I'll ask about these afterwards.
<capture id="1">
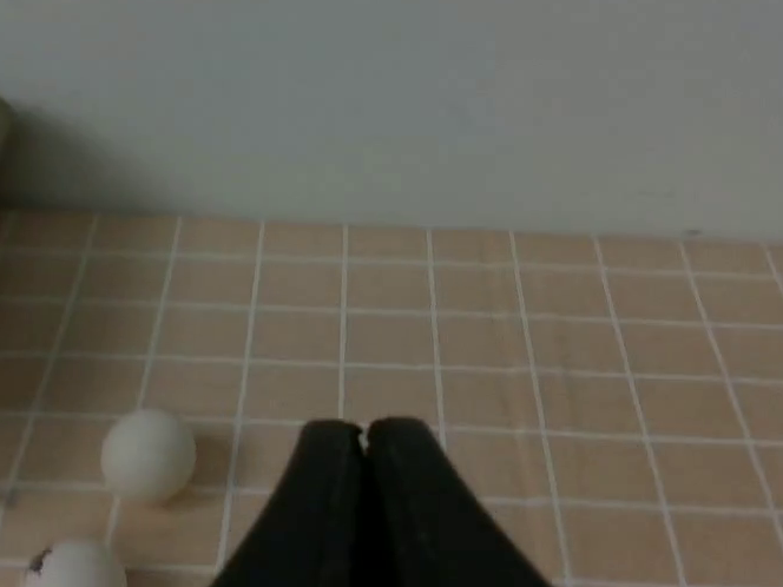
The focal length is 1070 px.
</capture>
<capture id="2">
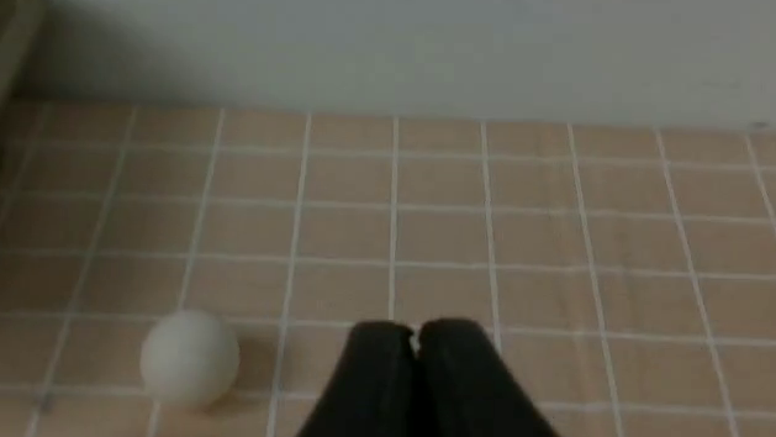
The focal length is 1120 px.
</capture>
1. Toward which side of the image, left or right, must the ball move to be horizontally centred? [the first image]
Right.
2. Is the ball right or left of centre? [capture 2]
Left.
